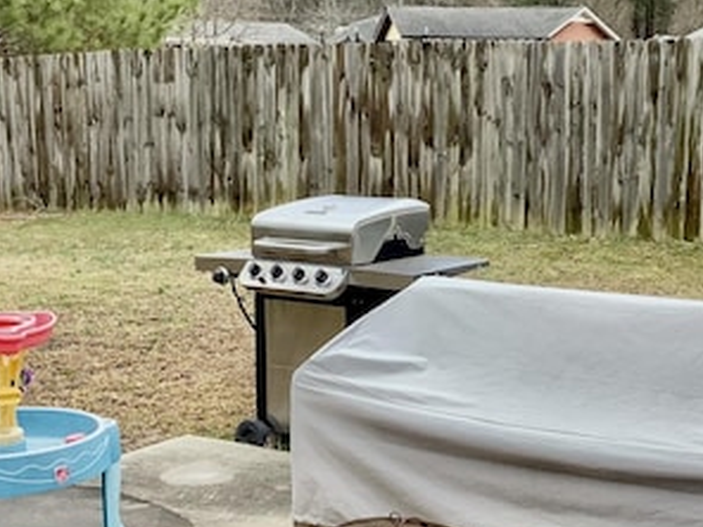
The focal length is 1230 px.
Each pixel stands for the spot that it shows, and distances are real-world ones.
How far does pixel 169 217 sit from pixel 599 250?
17.4 ft

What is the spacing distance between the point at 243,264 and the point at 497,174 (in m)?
6.90

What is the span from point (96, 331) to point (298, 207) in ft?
10.8

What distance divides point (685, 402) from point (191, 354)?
4.54m

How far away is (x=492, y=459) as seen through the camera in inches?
149

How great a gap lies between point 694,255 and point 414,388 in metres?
7.08

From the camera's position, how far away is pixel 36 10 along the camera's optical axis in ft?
51.0

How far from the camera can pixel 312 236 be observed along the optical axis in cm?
526

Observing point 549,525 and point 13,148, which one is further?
point 13,148

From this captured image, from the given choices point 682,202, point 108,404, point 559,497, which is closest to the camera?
point 559,497

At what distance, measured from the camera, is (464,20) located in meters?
41.4

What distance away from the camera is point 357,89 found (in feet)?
41.6

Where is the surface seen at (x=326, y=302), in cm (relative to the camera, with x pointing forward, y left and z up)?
(536, 10, -17)

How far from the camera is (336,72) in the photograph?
42.0 ft

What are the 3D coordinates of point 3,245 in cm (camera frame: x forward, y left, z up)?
(1254, 343, 17)

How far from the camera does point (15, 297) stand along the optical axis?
9.66 metres

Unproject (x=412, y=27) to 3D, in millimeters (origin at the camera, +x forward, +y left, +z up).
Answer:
(39598, -1971, 7588)

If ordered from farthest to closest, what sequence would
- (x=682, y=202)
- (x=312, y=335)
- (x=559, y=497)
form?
1. (x=682, y=202)
2. (x=312, y=335)
3. (x=559, y=497)

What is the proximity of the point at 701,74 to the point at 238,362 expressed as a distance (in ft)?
18.2

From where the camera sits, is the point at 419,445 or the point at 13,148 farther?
the point at 13,148

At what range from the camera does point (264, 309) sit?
5.60 m

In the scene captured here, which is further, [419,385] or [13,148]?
[13,148]

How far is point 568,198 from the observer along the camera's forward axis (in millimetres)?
11673
